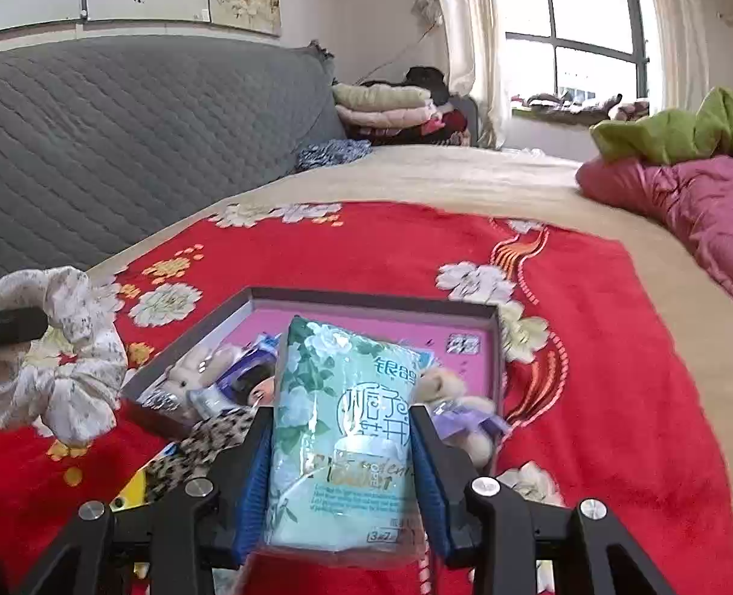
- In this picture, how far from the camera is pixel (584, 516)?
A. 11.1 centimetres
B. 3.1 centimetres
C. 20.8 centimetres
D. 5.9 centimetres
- D
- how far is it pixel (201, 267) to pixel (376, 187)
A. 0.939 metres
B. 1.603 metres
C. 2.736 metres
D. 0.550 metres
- D
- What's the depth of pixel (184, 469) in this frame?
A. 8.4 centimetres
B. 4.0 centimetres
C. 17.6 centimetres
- C
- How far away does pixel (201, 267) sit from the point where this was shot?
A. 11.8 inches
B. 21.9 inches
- B
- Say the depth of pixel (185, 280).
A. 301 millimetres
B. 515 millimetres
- B
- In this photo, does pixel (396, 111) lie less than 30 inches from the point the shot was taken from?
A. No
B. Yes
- A
